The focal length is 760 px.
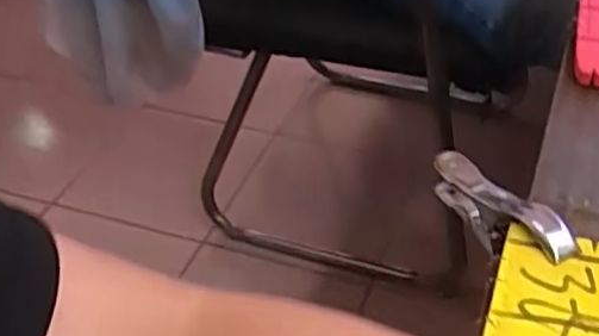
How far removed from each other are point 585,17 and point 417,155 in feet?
3.366

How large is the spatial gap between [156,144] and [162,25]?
0.670 metres

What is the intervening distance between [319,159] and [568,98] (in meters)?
1.115

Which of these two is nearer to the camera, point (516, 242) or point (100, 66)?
point (516, 242)

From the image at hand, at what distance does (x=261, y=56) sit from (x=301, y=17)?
0.396 feet

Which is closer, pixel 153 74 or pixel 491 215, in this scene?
pixel 491 215

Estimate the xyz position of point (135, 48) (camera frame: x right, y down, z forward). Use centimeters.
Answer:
(-24.0, -17.7, 113.5)

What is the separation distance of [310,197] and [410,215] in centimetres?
22.3

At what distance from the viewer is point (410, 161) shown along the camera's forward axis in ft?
5.173

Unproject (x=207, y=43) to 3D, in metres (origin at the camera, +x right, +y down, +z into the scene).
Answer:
(-0.128, -0.175, 1.074)

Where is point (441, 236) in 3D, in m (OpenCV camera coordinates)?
(0.312, 0.151, 1.654)

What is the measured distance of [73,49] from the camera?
3.722ft

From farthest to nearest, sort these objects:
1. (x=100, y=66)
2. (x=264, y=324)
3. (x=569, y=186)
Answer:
(x=100, y=66)
(x=569, y=186)
(x=264, y=324)

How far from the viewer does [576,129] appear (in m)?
0.478

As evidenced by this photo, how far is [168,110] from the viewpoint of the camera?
1611mm

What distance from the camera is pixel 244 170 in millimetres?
1626

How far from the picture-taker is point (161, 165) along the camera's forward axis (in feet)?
5.641

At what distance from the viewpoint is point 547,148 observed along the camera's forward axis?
46.4 centimetres

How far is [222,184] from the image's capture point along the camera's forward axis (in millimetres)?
1596

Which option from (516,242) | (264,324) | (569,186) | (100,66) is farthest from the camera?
(100,66)

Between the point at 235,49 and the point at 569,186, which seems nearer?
the point at 569,186

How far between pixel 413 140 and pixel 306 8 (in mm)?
618

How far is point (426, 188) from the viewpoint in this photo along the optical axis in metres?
1.615
